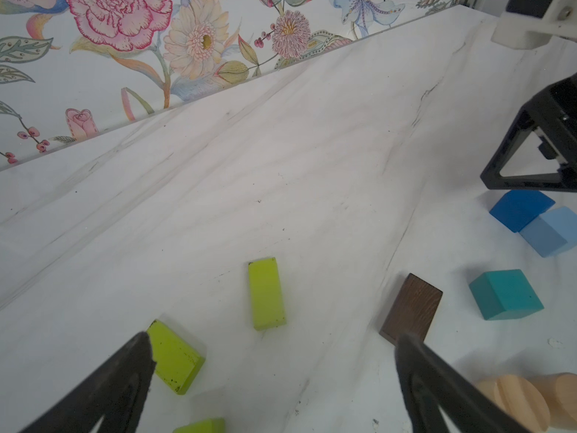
- If the arm must grab whichever item is horizontally nearer the left edge of the image, which does it take, the teal block near (503,291) or the yellow-green block near (266,293)?
- The yellow-green block
- Fill the blank with left or right so the sentence is incorrect for the camera view: 'The gripper is not to the ___ of the dark blue block near (520,205).'
- Left
- Trading the positions of the dark blue block near (520,205) and the yellow-green block near (266,293), which of them, the yellow-green block near (266,293) or the dark blue block near (520,205), moves to the right?
- The yellow-green block
- From the camera's view, if a tape measure were pulled out from the gripper to reach the teal block near (503,291), which way would it extend, left or right?
- Right
